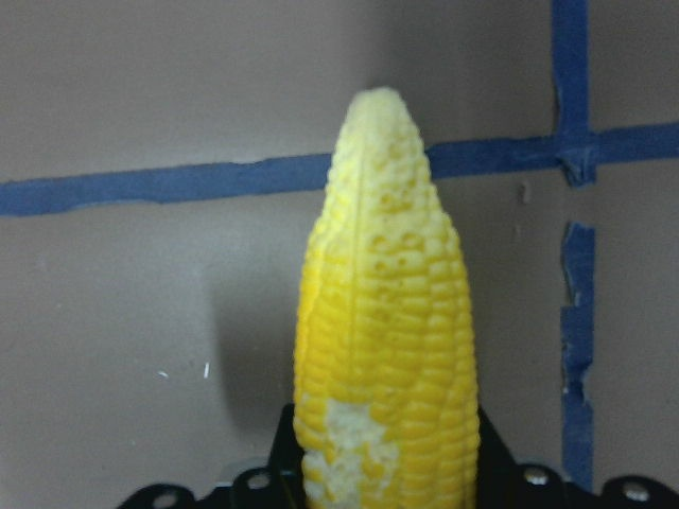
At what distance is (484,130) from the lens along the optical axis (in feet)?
0.478

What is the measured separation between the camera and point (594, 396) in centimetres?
16.6

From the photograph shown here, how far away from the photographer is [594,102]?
0.472 ft

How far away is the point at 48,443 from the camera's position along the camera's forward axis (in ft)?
0.561

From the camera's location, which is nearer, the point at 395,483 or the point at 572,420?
the point at 395,483

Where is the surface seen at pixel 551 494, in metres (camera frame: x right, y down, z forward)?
(0.043, 0.051, 0.105)

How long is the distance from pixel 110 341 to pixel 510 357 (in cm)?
13.1

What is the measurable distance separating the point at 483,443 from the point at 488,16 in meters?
0.114

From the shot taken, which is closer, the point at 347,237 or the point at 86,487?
the point at 347,237

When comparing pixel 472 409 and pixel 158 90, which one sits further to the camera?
pixel 158 90

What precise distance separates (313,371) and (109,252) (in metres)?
0.082

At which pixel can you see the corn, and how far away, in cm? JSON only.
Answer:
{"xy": [388, 350], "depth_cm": 11.1}

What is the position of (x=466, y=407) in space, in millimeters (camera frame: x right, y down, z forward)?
(28, 36, 117)

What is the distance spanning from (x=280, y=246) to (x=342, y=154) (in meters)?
0.050

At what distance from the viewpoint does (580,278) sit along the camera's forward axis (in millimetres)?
156

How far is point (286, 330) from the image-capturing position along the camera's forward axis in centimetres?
16.4

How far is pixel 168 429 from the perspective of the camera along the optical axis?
171 millimetres

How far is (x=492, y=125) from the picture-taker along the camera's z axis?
0.477 feet
